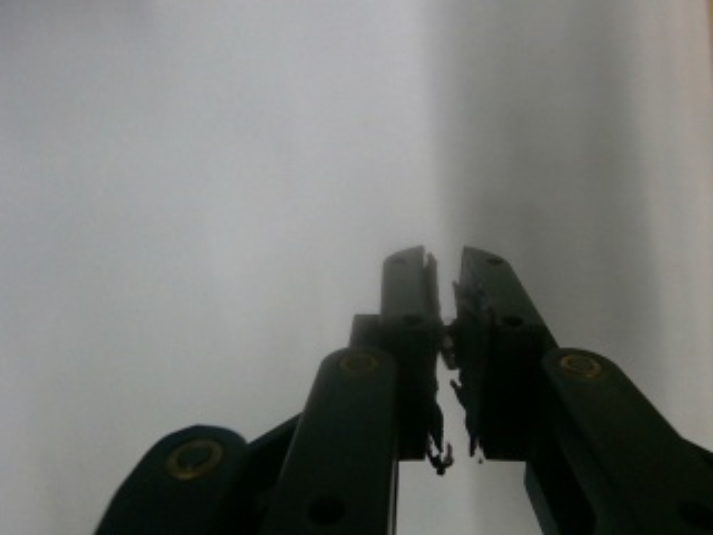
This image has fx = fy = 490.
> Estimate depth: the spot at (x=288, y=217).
20.7 cm
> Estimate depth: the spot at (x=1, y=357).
21.5 cm
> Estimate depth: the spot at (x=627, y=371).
21.2 cm
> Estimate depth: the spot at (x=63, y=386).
21.6 cm
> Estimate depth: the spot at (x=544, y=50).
19.7 cm
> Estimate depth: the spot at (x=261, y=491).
6.4 cm
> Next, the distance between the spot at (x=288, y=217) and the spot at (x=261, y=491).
15.2 cm
